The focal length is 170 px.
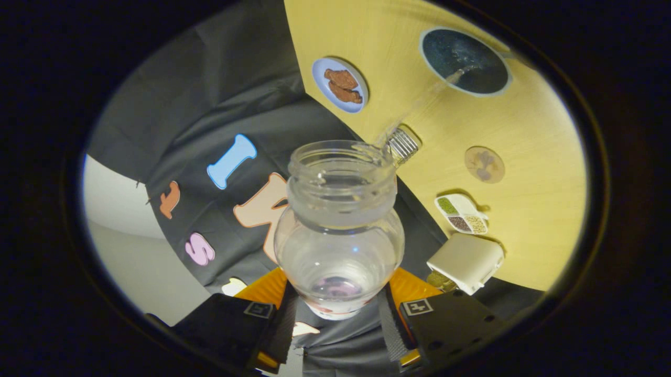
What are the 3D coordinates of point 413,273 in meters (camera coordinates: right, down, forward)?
(0.347, 0.418, 0.673)

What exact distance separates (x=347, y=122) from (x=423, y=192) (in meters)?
0.383

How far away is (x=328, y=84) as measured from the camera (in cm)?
37.9

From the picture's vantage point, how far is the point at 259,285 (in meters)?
0.090

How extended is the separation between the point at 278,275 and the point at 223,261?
853mm

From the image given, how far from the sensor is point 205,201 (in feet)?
2.256

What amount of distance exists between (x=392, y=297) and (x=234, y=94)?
112.1 centimetres

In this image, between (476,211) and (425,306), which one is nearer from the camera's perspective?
(425,306)

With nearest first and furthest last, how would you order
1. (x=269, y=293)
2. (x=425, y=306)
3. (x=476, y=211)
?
(x=425, y=306) → (x=269, y=293) → (x=476, y=211)

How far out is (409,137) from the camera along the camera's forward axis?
35.6 cm

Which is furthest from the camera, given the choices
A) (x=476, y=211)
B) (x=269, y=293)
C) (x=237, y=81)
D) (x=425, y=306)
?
(x=237, y=81)

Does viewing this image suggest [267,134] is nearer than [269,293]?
No

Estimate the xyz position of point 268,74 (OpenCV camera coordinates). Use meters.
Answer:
(-0.388, -0.758, 0.648)

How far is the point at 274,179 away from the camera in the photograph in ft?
2.233

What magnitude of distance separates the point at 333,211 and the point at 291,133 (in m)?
0.715

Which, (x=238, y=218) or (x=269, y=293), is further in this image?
(x=238, y=218)

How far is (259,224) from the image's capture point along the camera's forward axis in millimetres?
674

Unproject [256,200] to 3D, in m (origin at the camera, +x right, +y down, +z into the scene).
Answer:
(-0.356, 0.025, 0.678)

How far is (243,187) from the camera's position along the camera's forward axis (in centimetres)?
68.3

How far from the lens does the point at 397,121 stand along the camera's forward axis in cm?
36.6

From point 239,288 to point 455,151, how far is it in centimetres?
108.0

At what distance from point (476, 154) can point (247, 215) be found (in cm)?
81.9

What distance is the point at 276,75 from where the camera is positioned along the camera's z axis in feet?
2.104
